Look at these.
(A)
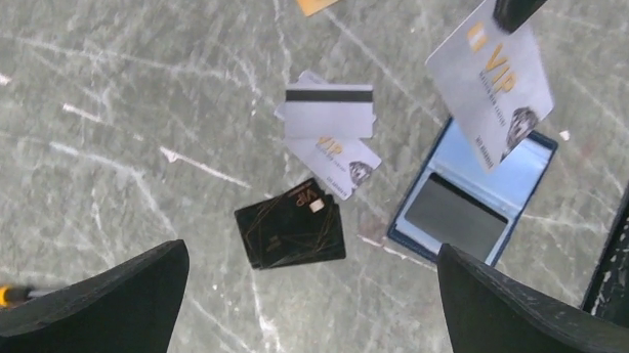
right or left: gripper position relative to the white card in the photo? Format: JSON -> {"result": "left"}
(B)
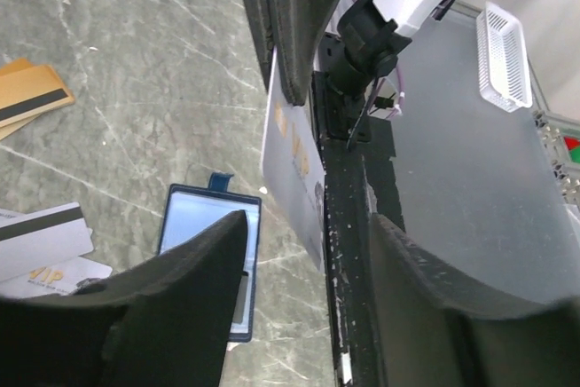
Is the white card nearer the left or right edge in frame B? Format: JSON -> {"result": "left"}
